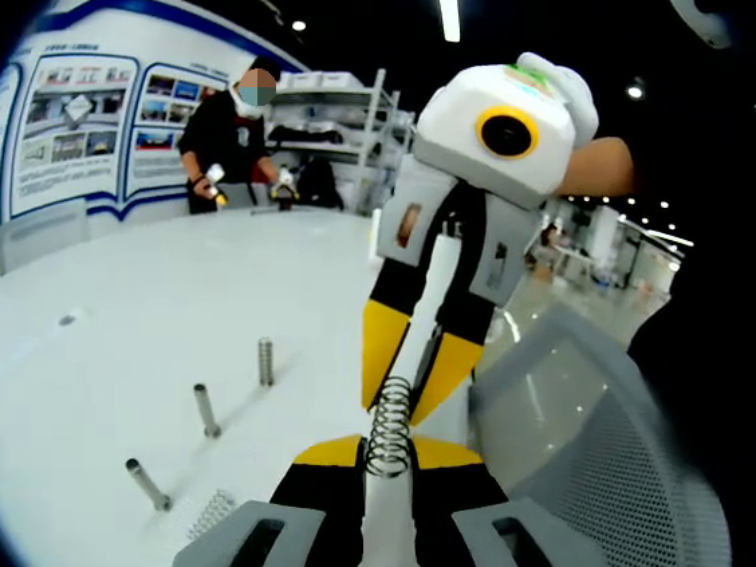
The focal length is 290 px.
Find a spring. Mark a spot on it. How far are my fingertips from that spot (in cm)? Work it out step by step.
Where the fingertips would meet: pixel (389, 436), depth ≈ 11.6 cm
Spring: pixel (388, 453), depth ≈ 9.9 cm
Forward = object depth - fingertip depth = 9.9 - 11.6 = -1.7 cm
Right of the fingertips ≈ -0.1 cm
Down from the fingertips ≈ 0.0 cm
Total distance = √(forward² + right² + down²) = √((-1.7)² + (-0.1)² + 0.0²) = 1.7 cm
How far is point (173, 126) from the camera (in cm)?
150.5
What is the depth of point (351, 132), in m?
2.21
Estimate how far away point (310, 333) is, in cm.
40.3
